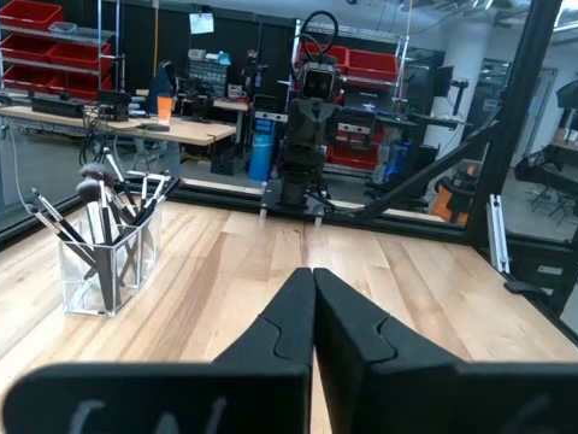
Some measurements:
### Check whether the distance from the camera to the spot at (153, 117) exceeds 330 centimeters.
no

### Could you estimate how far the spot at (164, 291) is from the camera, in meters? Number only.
0.451

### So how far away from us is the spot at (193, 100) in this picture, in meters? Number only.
2.535

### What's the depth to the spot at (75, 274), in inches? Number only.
15.6

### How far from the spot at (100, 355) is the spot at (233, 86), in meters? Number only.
4.400

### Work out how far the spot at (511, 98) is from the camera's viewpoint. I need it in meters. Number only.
0.684

